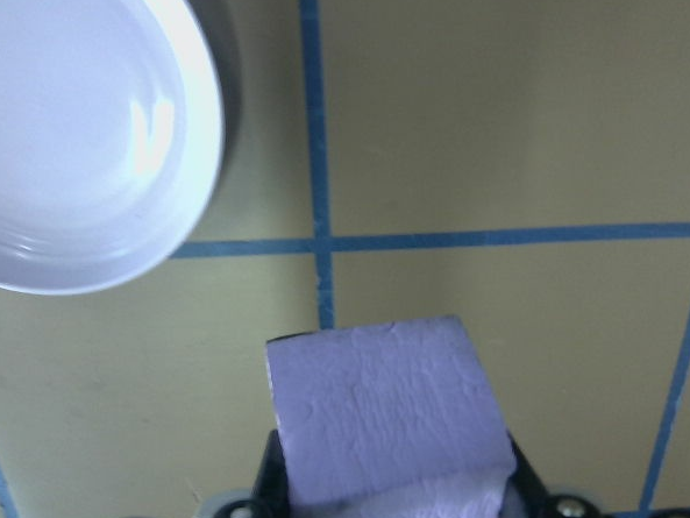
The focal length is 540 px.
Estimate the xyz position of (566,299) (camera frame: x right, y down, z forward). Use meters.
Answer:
(0.145, 0.027, 0.351)

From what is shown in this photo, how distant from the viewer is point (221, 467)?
0.391 meters

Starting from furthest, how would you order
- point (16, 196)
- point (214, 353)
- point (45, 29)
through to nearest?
1. point (214, 353)
2. point (16, 196)
3. point (45, 29)

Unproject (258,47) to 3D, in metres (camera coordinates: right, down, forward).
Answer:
(-0.046, -0.113, 0.287)

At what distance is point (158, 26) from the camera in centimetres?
27.7

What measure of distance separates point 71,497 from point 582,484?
38.5 centimetres

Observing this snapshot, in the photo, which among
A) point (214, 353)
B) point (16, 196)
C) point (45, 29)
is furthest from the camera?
point (214, 353)

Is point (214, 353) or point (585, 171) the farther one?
point (214, 353)

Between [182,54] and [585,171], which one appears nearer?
[182,54]

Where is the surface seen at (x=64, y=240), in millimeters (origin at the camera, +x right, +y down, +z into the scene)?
(-166, -11, 320)

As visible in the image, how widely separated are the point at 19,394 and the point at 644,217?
42.2 cm

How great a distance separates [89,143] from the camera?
0.985 feet

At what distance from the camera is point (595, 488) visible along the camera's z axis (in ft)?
1.352

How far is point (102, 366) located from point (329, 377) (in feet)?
0.889

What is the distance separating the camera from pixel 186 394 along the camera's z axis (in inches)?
14.45

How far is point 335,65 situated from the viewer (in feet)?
0.959

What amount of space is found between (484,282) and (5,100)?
0.295m

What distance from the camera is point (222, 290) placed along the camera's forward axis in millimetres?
339

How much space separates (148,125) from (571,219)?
0.255 metres

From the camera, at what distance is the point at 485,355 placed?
36.5 centimetres

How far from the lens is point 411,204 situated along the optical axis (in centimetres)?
32.3

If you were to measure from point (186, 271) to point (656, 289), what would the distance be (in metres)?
0.303
